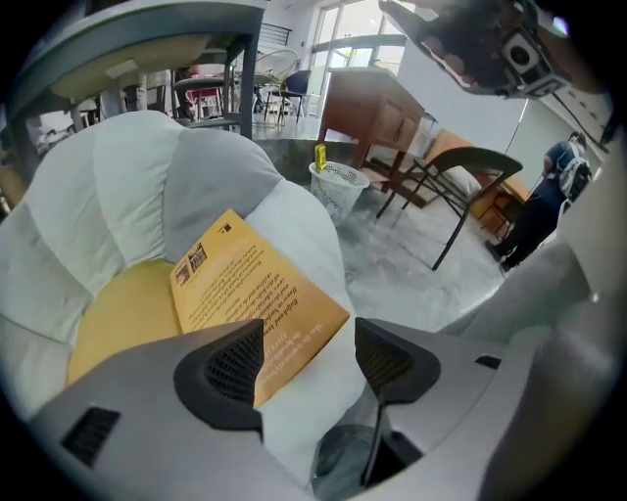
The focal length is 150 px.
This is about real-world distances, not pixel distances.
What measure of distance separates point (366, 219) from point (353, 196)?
0.327 m

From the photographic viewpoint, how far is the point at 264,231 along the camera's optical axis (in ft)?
0.788

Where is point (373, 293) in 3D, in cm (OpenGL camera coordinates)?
(25.6, -19.3, -57.3)

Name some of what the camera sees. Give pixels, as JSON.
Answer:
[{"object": "book", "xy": [249, 293]}, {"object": "chair", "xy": [136, 176]}]

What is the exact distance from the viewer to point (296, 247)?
0.227m

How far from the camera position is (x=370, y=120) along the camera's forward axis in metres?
0.599

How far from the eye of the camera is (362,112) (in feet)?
1.979

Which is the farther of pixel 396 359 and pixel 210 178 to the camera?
pixel 210 178

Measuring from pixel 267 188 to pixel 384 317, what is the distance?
1.917 feet

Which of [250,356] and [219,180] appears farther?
[219,180]

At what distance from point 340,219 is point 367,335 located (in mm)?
714

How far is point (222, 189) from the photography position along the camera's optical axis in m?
0.242

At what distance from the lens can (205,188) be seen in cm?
23.1

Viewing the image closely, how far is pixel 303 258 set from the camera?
0.720ft

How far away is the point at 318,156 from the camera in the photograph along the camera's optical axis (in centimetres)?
56.9

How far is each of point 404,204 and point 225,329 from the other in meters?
1.435

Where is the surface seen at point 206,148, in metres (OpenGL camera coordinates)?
(-0.212, 0.198, -0.229)

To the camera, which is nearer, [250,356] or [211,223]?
[250,356]
